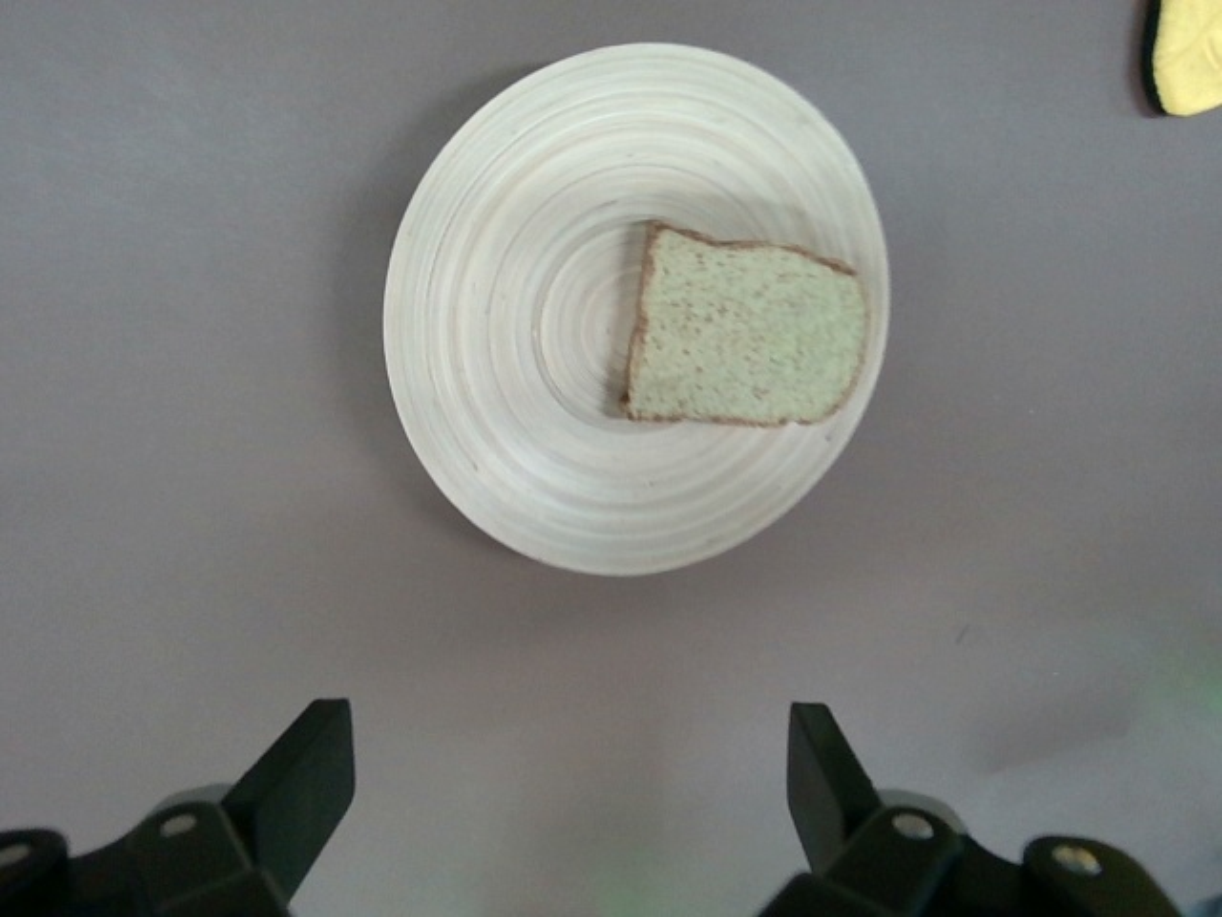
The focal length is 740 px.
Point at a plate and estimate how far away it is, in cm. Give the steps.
Pixel: (516, 258)
Endpoints: (636, 44), (636, 574)
Size in the image = 574 - 44 = 530 px
Real size ~ 30.3 cm
Depth = focal length * real size / size in the image = 740 * 30.3 / 530 = 42.3 cm
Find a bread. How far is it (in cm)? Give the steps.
Pixel: (749, 335)
Endpoints: (636, 319), (864, 353)
Size in the image = sqrt((864 - 636)**2 + (353 - 319)**2) = 231 px
Real size ~ 14.3 cm
Depth = focal length * real size / size in the image = 740 * 14.3 / 231 = 45.8 cm
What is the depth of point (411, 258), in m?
0.38
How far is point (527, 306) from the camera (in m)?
0.43
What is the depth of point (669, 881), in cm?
64.8
